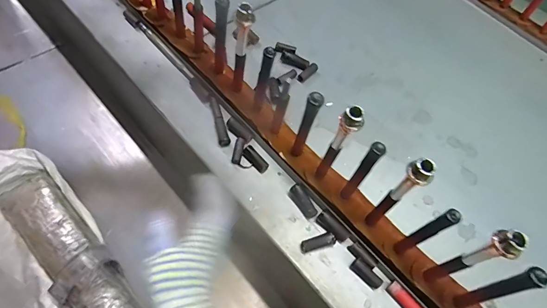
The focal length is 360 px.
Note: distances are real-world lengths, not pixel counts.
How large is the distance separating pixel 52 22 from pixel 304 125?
77.9 centimetres

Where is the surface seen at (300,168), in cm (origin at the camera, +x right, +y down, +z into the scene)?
(4.3, 2.3, 55.9)

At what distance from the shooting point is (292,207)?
0.543 m

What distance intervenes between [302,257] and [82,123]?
1.900ft

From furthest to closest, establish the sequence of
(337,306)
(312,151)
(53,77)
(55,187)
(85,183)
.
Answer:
(53,77), (85,183), (55,187), (312,151), (337,306)

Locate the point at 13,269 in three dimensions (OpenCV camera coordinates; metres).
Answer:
(-0.477, 0.212, 0.655)

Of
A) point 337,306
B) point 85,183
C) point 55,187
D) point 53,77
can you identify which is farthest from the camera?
point 53,77

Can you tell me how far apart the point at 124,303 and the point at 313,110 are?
0.421 meters

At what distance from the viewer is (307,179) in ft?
1.816

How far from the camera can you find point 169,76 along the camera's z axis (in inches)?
25.46

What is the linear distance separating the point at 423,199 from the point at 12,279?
754 millimetres

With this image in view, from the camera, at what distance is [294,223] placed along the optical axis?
0.528m

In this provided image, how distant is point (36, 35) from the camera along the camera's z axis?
901mm

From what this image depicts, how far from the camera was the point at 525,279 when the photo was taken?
370 millimetres

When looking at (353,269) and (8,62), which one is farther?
(8,62)

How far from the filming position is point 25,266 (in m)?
0.631

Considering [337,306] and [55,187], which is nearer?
[337,306]

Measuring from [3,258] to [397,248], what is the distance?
2.286 feet

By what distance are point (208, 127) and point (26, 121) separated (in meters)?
0.454

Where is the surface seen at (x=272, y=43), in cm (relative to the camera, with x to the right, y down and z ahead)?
(-0.2, -21.8, 70.5)

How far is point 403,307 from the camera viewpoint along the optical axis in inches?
19.06

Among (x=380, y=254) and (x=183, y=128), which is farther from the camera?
(x=183, y=128)

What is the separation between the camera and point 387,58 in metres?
0.757
